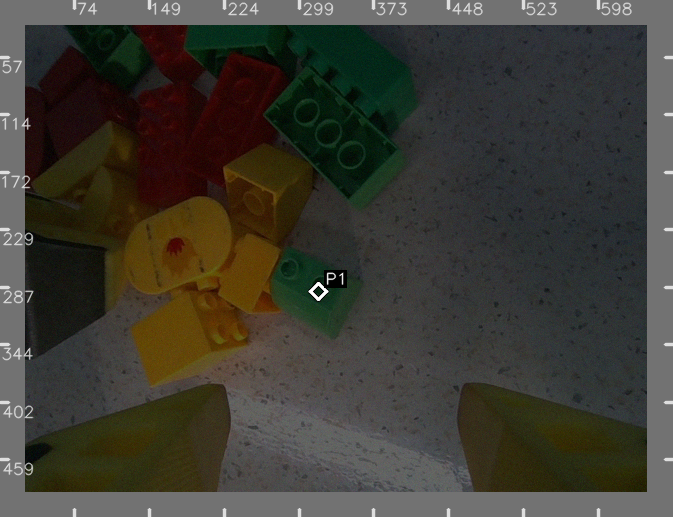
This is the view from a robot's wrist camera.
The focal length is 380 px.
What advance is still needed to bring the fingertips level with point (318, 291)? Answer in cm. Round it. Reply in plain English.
Close to 7 cm.
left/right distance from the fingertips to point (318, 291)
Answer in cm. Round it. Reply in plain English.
I'd say 1 cm left.
